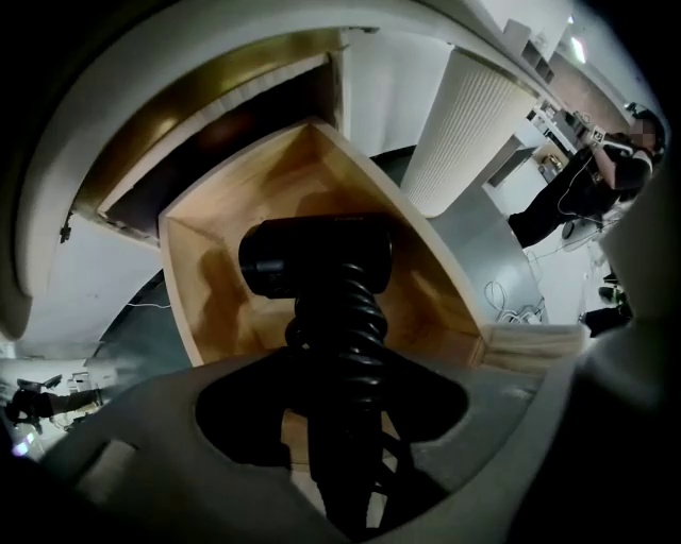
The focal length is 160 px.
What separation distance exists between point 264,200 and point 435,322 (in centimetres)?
27.9

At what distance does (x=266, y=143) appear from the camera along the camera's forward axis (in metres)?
0.143

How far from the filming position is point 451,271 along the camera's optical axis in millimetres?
109

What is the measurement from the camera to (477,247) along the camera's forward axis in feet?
2.423

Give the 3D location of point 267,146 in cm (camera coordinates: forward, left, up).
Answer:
(14.7, 8.0, 14.1)

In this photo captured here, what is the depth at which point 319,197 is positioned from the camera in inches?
8.17

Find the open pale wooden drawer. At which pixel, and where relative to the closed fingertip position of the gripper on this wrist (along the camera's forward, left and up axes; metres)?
(420, 250), offset (0.015, -0.061, 0.070)

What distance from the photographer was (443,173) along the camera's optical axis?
0.502 meters

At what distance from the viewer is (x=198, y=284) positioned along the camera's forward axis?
0.146m

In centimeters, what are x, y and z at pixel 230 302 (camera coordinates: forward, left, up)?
(18.6, 14.2, -4.3)

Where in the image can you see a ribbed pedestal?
[468, 139]

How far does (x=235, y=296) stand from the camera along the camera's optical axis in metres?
0.200

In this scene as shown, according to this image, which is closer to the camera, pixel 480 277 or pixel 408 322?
pixel 408 322

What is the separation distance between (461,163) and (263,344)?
29.81 inches

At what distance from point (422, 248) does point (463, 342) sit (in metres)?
0.095

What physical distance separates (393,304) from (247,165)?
0.816 feet

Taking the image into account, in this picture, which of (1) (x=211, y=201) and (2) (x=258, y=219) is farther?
(2) (x=258, y=219)

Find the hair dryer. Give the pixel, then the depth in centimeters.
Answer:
[318,261], 12.0 centimeters

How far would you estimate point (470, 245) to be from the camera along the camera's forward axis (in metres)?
0.741
